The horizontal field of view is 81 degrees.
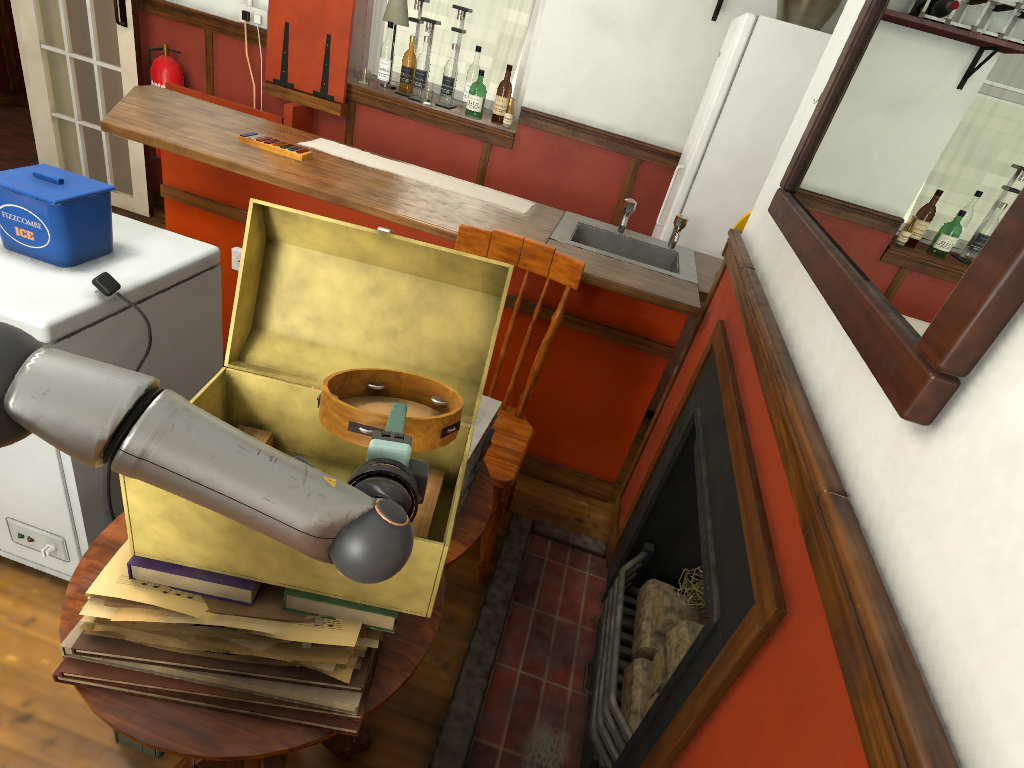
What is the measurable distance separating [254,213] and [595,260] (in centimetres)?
129.0

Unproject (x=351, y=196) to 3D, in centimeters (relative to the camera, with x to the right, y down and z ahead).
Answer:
(-52.1, -60.8, 193.3)

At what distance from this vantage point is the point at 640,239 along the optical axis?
2311 millimetres

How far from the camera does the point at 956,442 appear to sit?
0.59 metres

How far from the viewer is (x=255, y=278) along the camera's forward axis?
0.94 metres

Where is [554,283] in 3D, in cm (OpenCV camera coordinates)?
(14.7, -34.8, 206.1)

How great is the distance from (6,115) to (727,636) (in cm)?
609.7

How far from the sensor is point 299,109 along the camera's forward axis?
3157 millimetres

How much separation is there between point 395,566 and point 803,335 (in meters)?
0.88

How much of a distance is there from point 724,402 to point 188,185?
2.03 metres

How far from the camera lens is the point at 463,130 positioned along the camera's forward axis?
3.17m

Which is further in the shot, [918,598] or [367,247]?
[367,247]

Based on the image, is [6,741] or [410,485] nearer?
[410,485]

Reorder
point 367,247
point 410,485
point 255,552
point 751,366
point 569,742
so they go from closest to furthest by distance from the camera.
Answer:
1. point 410,485
2. point 255,552
3. point 367,247
4. point 751,366
5. point 569,742

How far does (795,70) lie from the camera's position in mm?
2224

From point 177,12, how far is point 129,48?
0.32m

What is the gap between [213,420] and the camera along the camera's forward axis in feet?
1.43

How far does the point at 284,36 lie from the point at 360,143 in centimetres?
60.8

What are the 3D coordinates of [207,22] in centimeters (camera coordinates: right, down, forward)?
(-163.2, -193.8, 319.3)

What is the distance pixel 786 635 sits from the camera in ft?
2.52

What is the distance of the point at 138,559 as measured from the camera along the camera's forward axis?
0.76 metres

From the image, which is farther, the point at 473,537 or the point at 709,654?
the point at 473,537

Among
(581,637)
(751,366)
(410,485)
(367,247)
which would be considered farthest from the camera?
(581,637)
